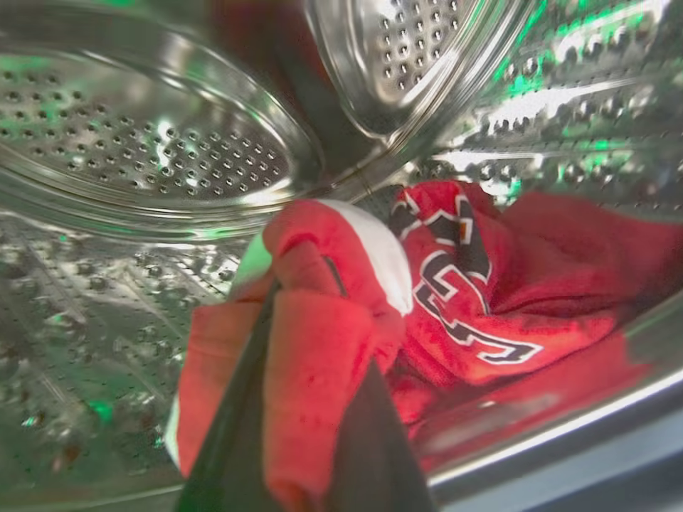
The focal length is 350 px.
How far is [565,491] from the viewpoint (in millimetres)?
149

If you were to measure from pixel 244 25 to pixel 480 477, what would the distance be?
1.065 ft

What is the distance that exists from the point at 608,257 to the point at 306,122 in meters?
0.268

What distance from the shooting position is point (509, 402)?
0.599ft

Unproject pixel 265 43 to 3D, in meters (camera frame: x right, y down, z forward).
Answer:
(-0.062, -0.173, 0.276)

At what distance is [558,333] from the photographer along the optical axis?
172 millimetres

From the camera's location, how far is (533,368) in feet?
0.593

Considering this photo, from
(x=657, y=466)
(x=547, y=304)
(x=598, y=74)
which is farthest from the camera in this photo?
(x=598, y=74)

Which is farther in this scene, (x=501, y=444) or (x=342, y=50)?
(x=342, y=50)

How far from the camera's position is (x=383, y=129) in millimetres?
372

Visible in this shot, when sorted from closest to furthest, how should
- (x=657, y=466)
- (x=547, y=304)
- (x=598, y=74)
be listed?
(x=657, y=466) → (x=547, y=304) → (x=598, y=74)

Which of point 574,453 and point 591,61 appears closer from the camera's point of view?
point 574,453

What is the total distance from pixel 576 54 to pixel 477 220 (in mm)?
210

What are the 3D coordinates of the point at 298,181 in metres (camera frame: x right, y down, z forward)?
(-0.049, -0.083, 0.387)

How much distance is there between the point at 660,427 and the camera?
0.466 feet

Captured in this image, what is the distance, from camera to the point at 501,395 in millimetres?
187

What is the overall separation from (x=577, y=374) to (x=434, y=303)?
72 mm

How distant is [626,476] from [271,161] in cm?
33.6

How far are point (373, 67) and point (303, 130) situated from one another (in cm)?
8.8

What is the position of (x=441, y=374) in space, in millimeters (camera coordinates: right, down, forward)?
(55, 66, 201)

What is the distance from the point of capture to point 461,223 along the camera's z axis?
0.667 feet

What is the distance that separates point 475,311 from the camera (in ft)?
0.600

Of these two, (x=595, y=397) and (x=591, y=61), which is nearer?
(x=595, y=397)
